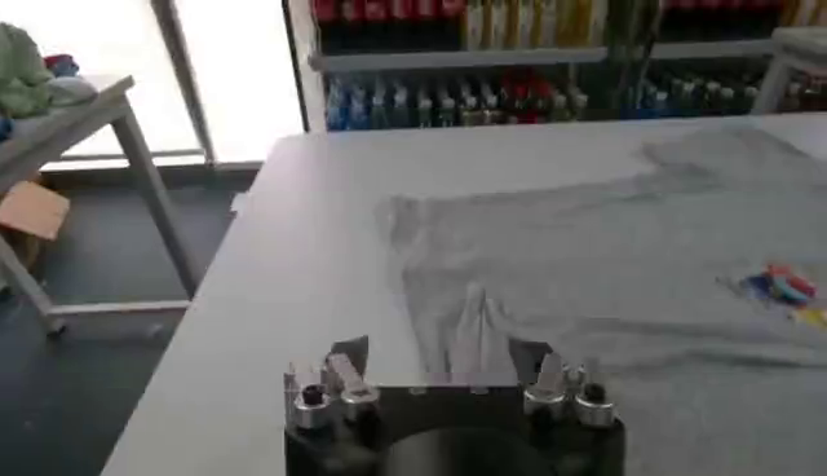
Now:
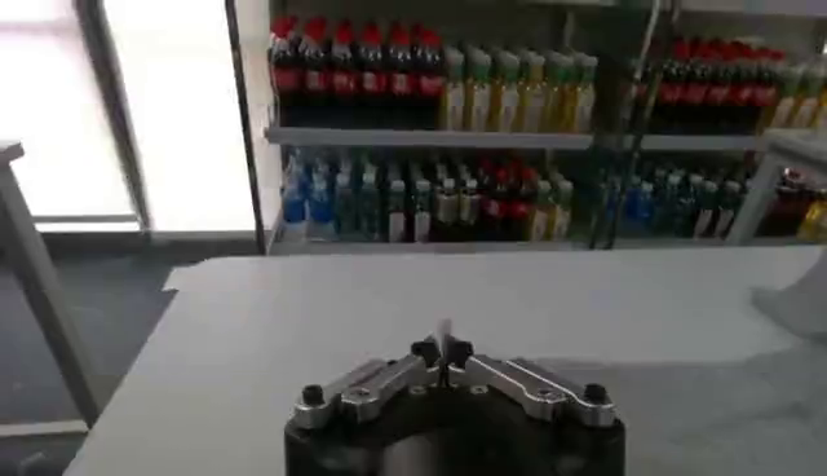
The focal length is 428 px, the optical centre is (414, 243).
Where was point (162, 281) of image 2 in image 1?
[228, 204]
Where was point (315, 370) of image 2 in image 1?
[360, 184]
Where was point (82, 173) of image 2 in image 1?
[153, 113]
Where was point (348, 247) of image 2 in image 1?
hidden
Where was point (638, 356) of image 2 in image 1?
[567, 176]
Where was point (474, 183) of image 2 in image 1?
[495, 99]
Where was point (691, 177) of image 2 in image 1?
[708, 85]
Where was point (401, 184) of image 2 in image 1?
[429, 103]
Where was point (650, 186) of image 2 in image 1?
[664, 96]
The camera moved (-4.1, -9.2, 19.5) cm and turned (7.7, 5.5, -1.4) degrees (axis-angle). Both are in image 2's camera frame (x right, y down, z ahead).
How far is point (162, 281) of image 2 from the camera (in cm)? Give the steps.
Match in image 1: (228, 204)
Lens distortion: small
Corrected for the turn = (228, 204) rotated by (-7.7, -5.5, 1.4) degrees = (178, 256)
Shift in y = 256 − 281 = -25 px
Pixels from centre = 256 − 243 = 13 px
Depth = (focal length × move down − pixels from centre × move ahead) ÷ shift = (428 × (-9.2) − 13 × 19.5) ÷ (-25) = (-3937.6 − 253.5) ÷ (-25) = -4191.1 ÷ (-25) = 167.6 cm
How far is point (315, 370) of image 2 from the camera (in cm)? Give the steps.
Match in image 1: (360, 184)
Lens distortion: small
Corrected for the turn = (360, 184) rotated by (-7.7, -5.5, 1.4) degrees = (319, 240)
Shift in y = 240 − 370 = -130 px
Pixels from centre = 240 − 243 = -3 px
Depth = (focal length × move down − pixels from centre × move ahead) ÷ shift = (428 × (-9.2) − (-3) × 19.5) ÷ (-130) = (-3937.6 − (-58.5)) ÷ (-130) = -3879.1 ÷ (-130) = 29.8 cm
